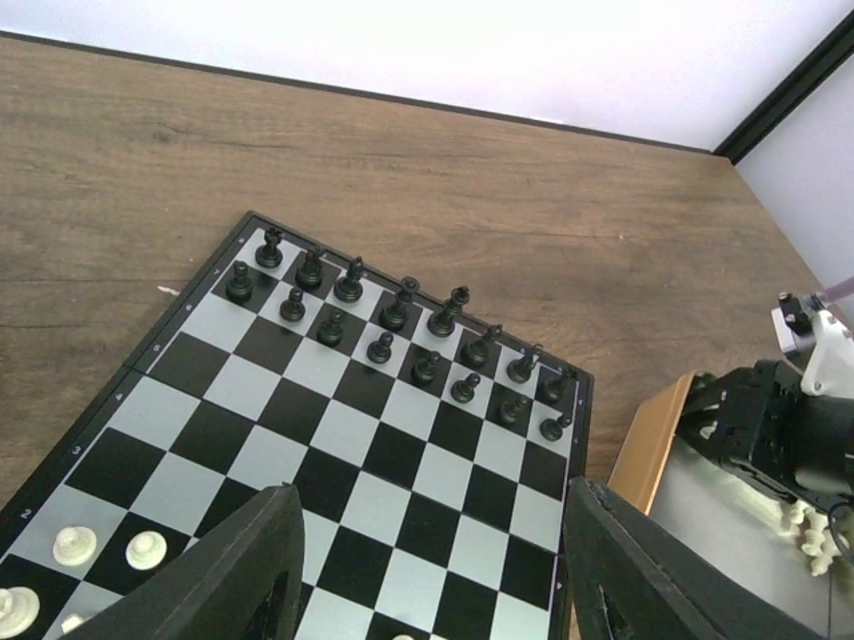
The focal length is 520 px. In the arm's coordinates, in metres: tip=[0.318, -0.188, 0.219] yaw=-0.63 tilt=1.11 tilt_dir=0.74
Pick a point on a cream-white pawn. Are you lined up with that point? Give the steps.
Cream-white pawn: pixel (147, 550)
Spot straight below the gripper: (288, 631)
Error right in the picture ≈ -0.067 m
Error up in the picture ≈ 0.029 m
Picture right, in the arm's axes = (cos(yaw), sin(yaw)) = (cos(-0.63), sin(-0.63)) = (0.808, -0.589)
Picture up, in the arm's axes = (-sin(yaw), cos(yaw)) = (0.589, 0.808)
Move = error right * picture right + error up * picture up = -0.067 * (0.808, -0.589) + 0.029 * (0.589, 0.808) = (-0.037, 0.063) m
Target = tip + move = (0.318, -0.188) + (-0.037, 0.063) = (0.281, -0.125) m
Distance to move = sqrt((-0.037)^2 + 0.063^2) = 0.073 m
Lined up (within 0.02 m)? 0.073 >= 0.02, so no
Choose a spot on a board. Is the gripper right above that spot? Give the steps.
Board: pixel (434, 512)
Spot straight below the gripper: (288, 631)
Error right in the picture ≈ 0.073 m
Error up in the picture ≈ 0.062 m
Picture right, in the arm's axes = (cos(yaw), sin(yaw)) = (cos(-0.63), sin(-0.63)) = (0.808, -0.589)
Picture up, in the arm's axes = (-sin(yaw), cos(yaw)) = (0.589, 0.808)
Move = error right * picture right + error up * picture up = 0.073 * (0.808, -0.589) + 0.062 * (0.589, 0.808) = (0.096, 0.007) m
Target = tip + move = (0.318, -0.188) + (0.096, 0.007) = (0.414, -0.181) m
Distance to move = sqrt(0.096^2 + 0.007^2) = 0.096 m
Lined up (within 0.02 m)? 0.096 >= 0.02, so no
